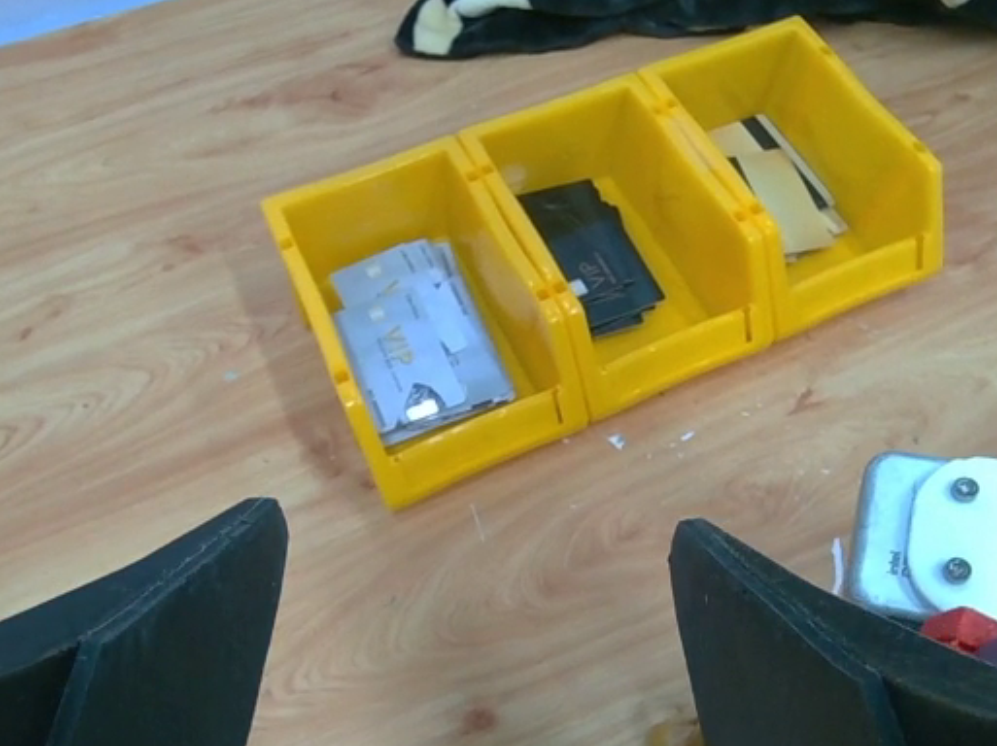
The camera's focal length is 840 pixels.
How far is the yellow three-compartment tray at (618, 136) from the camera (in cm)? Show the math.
Real size ≈ 18.3 cm
Opposite edges: (559, 98), (682, 381)
Size in pixels = sqrt((682 - 559)^2 + (381 - 98)^2) = 309 px
Depth = focal length * real size / size in pixels = 840 * 18.3 / 309 = 49.7 cm
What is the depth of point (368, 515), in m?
0.466
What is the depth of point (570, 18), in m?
0.616
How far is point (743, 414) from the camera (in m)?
0.490
